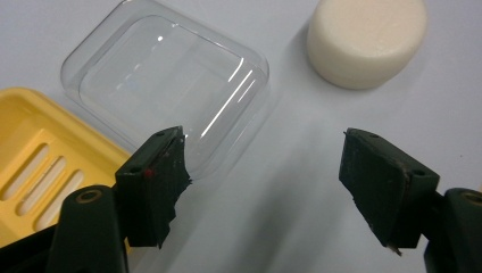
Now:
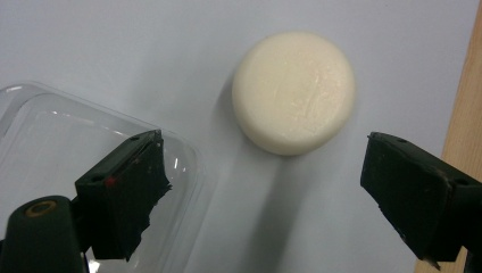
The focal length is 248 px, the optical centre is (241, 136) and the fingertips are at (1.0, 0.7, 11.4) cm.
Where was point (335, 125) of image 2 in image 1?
[405, 51]
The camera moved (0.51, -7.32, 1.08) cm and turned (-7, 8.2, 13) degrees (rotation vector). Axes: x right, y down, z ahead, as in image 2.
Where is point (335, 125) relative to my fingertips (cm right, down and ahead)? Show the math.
In image 1: (405, 51)
Lens distortion: small
Without the rotation = (405, 51) rotated by (7, -8.2, -13) degrees = (341, -7)
Shift in y = -7 - 125 = -132 px
Pixels from centre = -7 - 136 = -143 px
Depth = (focal length · move down - pixels from centre · move ahead) / shift = (248 · (-7.32) - (-143) · 1.08) / (-132) = (-1815.36 - (-154.44)) / (-132) = -1660.92 / (-132) = 12.6 cm
Right of the camera = (x - centre x) · depth / focal length = (335 - 241) · 12.6 / 248 = 4.8 cm
Down from the camera = (y - centre y) · depth / focal length = (125 - 136) · 12.6 / 248 = -0.6 cm
From the fingertips = (right, down, depth) - fingertips = (4.8, -0.6, 12.6) - (1.0, 0.7, 11.4) = (3.8, -1.3, 1.2) cm
Between the fingers? no
